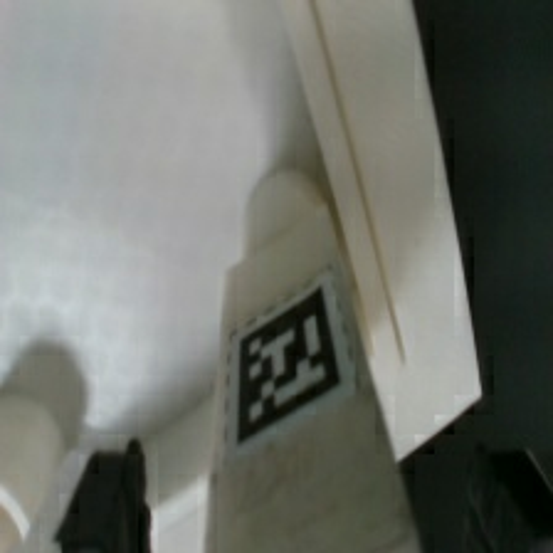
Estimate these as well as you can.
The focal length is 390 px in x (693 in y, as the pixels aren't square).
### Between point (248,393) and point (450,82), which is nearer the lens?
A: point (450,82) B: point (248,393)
B

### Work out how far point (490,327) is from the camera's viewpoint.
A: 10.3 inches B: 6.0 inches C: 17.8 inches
B

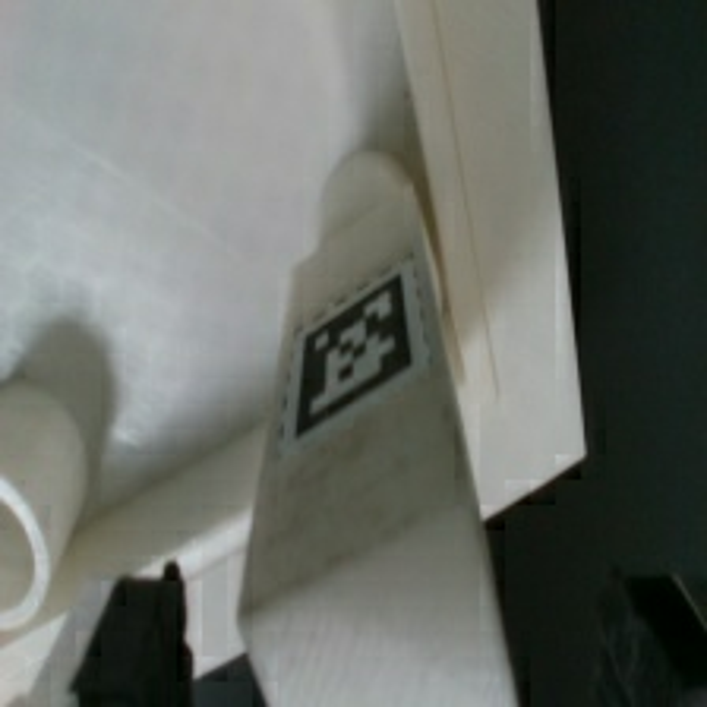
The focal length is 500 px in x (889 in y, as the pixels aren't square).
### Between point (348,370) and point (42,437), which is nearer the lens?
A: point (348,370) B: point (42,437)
A

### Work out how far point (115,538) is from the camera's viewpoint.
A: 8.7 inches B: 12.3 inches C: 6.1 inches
C

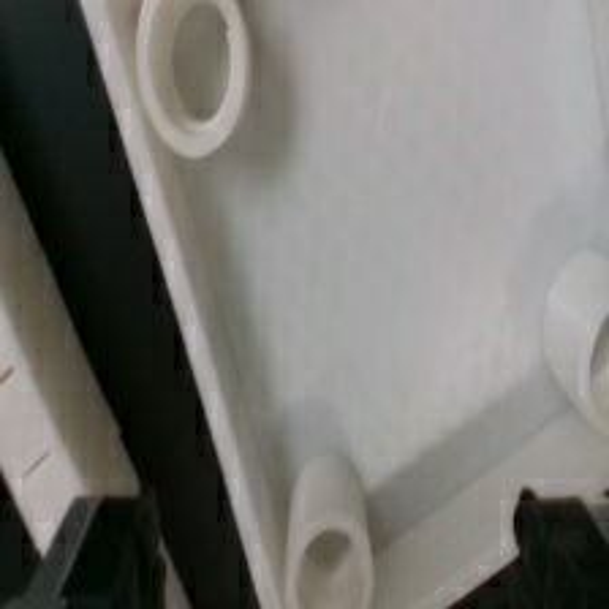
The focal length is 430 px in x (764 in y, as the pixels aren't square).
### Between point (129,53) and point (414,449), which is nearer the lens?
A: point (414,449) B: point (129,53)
B

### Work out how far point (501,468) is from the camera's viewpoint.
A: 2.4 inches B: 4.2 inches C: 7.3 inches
C

